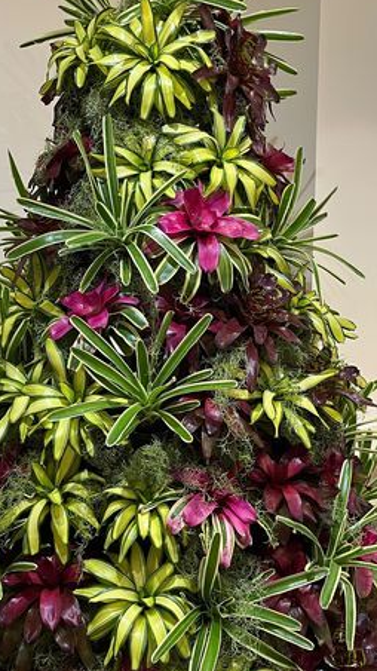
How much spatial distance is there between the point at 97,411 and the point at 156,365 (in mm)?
194

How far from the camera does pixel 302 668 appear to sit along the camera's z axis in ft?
5.99

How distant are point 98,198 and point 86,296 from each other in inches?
9.9

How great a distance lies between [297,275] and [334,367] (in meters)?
0.31

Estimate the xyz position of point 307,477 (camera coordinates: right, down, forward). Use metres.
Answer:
(0.34, 0.40, 1.96)

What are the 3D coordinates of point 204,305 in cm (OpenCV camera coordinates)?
(4, -8, 186)

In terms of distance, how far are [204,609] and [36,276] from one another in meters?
0.98

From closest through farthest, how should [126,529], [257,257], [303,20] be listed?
1. [126,529]
2. [257,257]
3. [303,20]

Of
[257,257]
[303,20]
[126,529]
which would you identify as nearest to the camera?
[126,529]

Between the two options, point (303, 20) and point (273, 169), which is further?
point (303, 20)

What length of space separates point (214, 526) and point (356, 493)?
638 mm

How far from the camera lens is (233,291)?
1.91 meters

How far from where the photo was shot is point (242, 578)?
179 cm

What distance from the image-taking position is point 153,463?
1716 millimetres

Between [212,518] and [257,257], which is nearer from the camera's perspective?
[212,518]

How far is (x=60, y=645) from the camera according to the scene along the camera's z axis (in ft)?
5.42

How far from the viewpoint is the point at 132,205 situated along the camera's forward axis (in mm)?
1814

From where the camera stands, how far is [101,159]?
6.05ft

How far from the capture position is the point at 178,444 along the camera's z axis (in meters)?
1.81

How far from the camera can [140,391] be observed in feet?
5.59

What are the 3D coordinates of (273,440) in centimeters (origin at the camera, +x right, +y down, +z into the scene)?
(24, 29, 195)

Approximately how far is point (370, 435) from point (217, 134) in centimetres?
102
